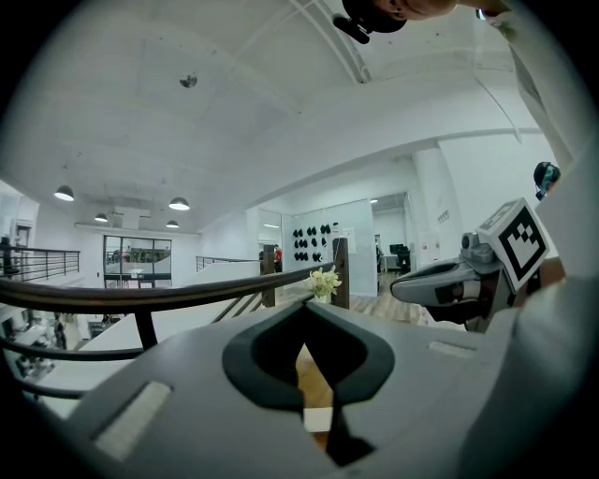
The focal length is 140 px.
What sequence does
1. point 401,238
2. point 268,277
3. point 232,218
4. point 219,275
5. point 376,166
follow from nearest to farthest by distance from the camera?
1. point 268,277
2. point 219,275
3. point 376,166
4. point 232,218
5. point 401,238

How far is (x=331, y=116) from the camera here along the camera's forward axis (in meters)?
1.604

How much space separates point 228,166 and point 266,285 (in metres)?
3.879

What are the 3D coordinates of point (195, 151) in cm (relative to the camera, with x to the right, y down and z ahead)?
(-248.6, -200.8, 255.3)

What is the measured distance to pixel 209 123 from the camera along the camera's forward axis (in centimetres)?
196.5

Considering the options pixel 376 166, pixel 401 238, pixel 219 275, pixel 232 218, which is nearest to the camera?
pixel 219 275

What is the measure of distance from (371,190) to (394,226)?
225.6cm

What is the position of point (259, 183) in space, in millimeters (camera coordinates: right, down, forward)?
(-761, -970, 2457)

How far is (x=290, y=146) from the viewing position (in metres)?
2.043

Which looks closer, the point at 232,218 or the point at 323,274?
the point at 323,274

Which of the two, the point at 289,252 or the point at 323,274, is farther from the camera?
the point at 289,252

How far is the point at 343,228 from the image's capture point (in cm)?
348.4

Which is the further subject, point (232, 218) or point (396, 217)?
point (396, 217)

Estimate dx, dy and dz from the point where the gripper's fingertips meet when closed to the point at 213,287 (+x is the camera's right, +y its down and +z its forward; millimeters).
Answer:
(-353, 151, 379)

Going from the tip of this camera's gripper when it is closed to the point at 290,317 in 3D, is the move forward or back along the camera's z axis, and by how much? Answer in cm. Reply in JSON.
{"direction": "back", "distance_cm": 2.3}

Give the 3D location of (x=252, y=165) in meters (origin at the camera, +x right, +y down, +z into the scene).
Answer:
(-1.014, -1.485, 2.669)

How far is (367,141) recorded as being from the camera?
4.278ft

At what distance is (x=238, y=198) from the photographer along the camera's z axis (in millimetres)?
2902

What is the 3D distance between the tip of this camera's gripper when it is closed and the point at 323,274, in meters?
0.532

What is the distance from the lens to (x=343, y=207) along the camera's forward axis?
351.0 cm

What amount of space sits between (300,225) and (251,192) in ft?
6.638

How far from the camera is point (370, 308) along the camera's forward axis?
2351 millimetres

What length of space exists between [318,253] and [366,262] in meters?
1.317

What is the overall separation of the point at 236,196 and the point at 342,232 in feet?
8.808

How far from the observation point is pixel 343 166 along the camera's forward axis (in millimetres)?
1578

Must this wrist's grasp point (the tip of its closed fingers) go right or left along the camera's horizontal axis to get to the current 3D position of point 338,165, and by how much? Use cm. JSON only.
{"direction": "right", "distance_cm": 43.3}

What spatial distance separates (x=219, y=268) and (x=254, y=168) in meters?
1.992
